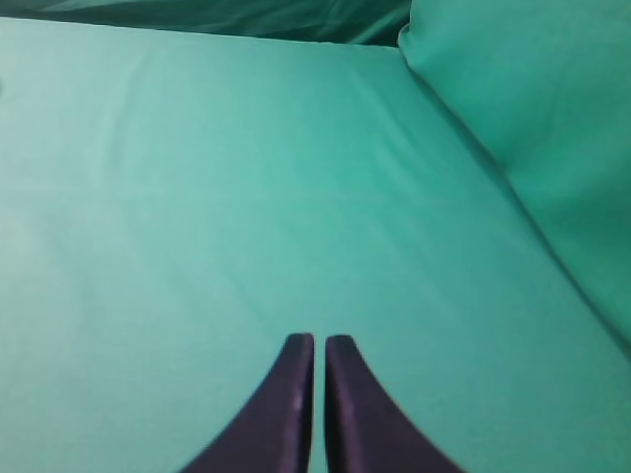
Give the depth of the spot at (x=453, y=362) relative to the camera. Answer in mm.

289 millimetres

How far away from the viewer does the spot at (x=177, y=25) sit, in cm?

67.0 centimetres

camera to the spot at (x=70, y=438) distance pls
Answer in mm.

236 millimetres

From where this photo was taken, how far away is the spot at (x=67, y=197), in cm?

36.7 centimetres

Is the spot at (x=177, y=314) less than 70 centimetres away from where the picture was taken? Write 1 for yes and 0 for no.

1

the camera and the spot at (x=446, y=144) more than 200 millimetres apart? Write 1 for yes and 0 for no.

1

